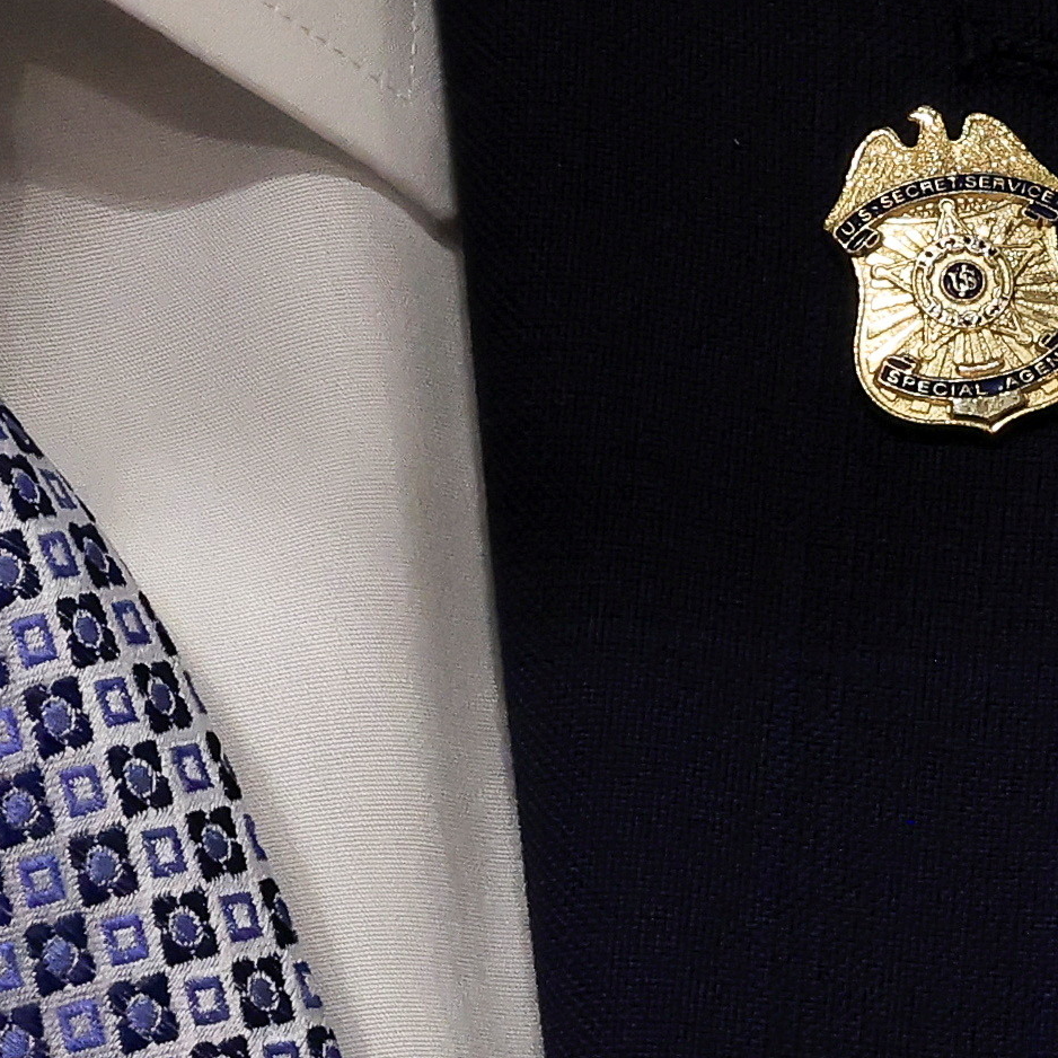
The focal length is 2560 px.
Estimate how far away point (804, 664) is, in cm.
20.8
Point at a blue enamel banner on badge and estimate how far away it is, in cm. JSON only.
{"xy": [946, 187], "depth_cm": 21.3}
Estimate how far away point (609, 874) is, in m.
0.205
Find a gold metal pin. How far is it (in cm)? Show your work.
Location: (961, 275)
Edges: (914, 113), (1001, 423)
Apparent span = √((1001 - 914)² + (423 - 113)²) = 322 px
True span ≈ 2.7 cm
Depth = focal length × true span / apparent span = 2560 × 2.7 / 322 = 21.5 cm
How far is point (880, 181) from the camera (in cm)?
21.4
